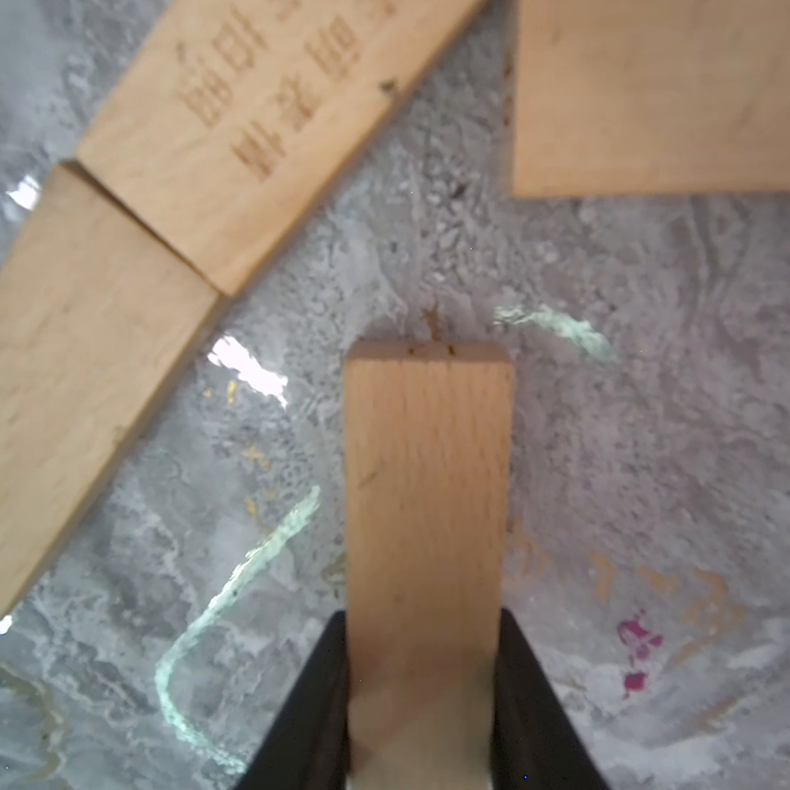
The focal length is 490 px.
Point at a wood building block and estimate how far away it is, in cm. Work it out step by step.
Pixel: (432, 755)
Endpoints: (347, 569), (500, 573)
Size in pixels = √((500 - 347)² + (573 - 569)²) = 153 px
Physical size ≈ 2.4 cm
Distance = focal length · physical size / size in pixels = 490 · 2.4 / 153 = 7.7 cm
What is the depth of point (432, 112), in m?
0.071
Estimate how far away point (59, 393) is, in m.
0.070
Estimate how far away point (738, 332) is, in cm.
8.3
